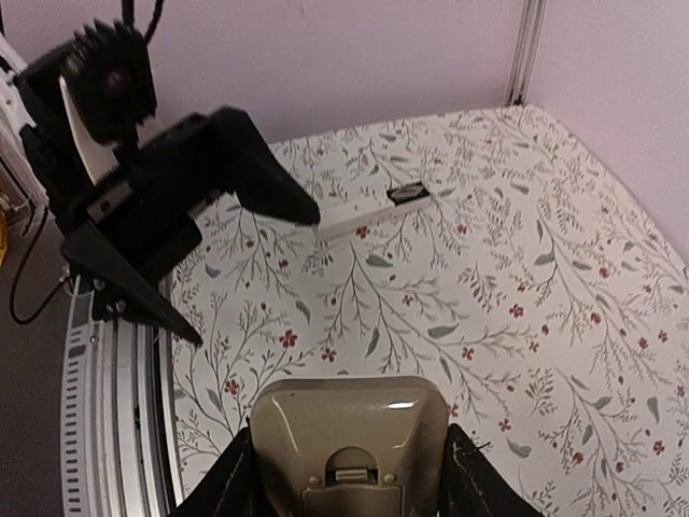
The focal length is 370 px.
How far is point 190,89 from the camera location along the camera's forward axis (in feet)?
1.687

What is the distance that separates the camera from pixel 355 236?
450 millimetres

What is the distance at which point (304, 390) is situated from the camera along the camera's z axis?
80mm

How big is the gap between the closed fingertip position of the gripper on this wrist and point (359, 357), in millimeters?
266

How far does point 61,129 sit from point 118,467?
0.319 meters

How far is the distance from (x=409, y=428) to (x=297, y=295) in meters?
0.335

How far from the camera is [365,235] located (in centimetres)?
45.1

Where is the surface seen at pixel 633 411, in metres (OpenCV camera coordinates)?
(0.307, 0.166, 0.284)

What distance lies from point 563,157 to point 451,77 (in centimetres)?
26.1

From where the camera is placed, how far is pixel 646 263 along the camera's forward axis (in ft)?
1.299

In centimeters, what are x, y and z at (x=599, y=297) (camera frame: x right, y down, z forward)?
(30.8, 5.1, 37.3)

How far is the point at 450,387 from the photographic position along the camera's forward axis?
0.329 meters

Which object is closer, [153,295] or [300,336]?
[153,295]

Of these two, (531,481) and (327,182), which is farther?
(327,182)

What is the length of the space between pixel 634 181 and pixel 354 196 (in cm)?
46.8

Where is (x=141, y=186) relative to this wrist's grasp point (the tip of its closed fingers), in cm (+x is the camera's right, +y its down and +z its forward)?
(-10.8, -8.8, 7.6)

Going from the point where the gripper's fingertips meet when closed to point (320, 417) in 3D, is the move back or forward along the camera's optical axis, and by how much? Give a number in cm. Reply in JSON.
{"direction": "back", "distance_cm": 1.7}

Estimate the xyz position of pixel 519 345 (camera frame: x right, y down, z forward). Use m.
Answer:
(0.182, 0.094, 0.349)

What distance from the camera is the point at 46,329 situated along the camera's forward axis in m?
0.379

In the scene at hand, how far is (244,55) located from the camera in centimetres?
50.2

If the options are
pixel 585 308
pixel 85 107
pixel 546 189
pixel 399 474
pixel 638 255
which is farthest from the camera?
pixel 546 189

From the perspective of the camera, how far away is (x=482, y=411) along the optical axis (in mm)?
311

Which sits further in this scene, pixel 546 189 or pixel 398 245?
pixel 546 189

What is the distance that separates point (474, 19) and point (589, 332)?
553 millimetres

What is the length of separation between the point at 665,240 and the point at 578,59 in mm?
345

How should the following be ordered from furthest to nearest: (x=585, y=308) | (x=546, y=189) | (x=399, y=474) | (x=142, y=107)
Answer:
(x=546, y=189) > (x=585, y=308) > (x=142, y=107) > (x=399, y=474)

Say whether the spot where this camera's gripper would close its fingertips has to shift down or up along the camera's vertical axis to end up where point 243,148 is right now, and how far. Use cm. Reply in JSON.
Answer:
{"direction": "up", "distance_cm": 10.8}
